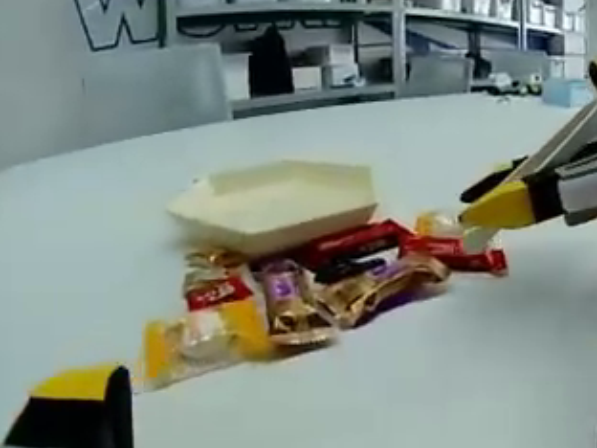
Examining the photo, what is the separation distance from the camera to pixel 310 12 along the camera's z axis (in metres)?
2.353

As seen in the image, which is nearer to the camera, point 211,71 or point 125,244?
point 125,244

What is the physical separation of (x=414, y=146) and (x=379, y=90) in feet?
6.540

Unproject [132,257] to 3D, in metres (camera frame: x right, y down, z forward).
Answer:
(-0.159, 0.033, 0.363)

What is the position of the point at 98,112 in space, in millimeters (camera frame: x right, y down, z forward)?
(-595, -308, 1047)

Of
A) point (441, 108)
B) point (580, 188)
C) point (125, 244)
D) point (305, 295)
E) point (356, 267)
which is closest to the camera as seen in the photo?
point (580, 188)

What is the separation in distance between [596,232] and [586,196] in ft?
0.507

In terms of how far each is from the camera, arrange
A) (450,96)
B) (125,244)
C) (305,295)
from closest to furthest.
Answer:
1. (305,295)
2. (125,244)
3. (450,96)

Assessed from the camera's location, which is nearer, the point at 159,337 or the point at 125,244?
the point at 159,337

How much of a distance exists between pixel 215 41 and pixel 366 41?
46.53 inches

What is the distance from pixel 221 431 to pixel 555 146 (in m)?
0.268

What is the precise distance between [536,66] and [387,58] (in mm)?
1226

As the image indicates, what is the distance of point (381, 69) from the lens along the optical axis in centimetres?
296.4

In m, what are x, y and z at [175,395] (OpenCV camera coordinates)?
(-0.069, 0.093, 0.199)

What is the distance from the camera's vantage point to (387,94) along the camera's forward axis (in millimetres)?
2683

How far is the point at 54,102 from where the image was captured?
2170 millimetres

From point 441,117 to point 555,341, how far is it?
843 mm

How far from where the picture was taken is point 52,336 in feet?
0.815

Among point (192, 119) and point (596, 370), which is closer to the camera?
point (596, 370)

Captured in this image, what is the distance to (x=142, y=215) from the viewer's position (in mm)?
468

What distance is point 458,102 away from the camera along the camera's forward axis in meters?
1.230

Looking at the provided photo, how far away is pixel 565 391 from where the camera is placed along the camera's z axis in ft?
0.521

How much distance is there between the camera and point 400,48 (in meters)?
2.320
